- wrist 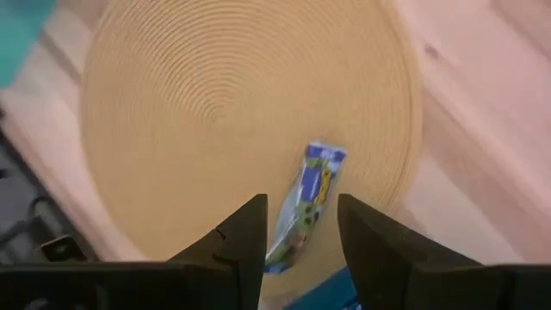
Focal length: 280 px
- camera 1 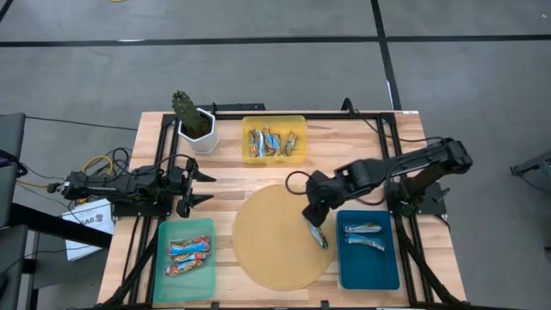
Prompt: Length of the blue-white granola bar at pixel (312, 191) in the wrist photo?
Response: about 12.8 cm

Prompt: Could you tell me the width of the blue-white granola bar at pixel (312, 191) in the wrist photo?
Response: about 3.5 cm

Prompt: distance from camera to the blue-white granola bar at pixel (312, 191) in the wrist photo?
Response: about 24.1 cm

